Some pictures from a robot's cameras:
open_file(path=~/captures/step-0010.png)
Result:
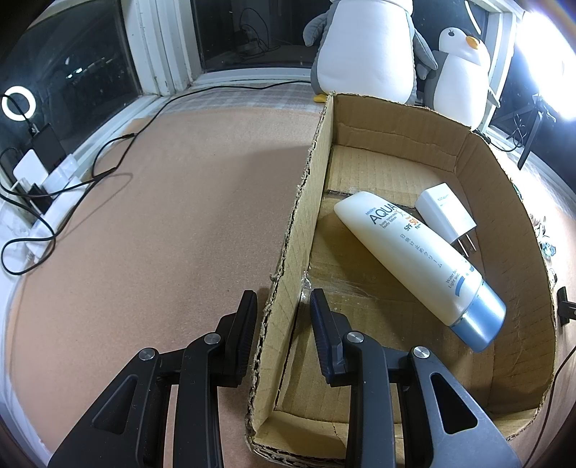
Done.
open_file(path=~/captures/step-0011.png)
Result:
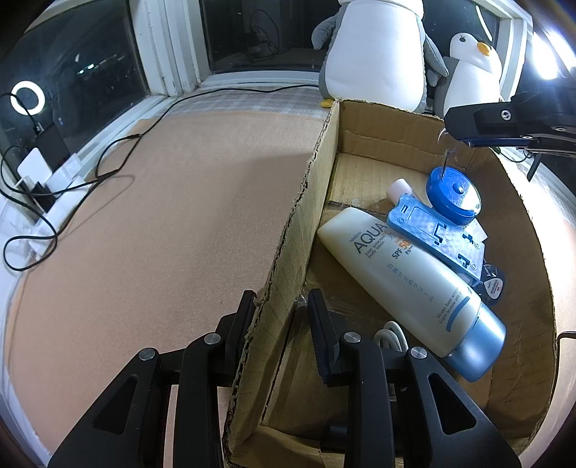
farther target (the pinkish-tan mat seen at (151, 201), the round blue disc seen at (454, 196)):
the pinkish-tan mat
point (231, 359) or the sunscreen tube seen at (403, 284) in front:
point (231, 359)
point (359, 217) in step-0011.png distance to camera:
14.3 cm
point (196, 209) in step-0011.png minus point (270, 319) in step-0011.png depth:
10.3 cm
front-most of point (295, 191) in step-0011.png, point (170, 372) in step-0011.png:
point (170, 372) in step-0011.png
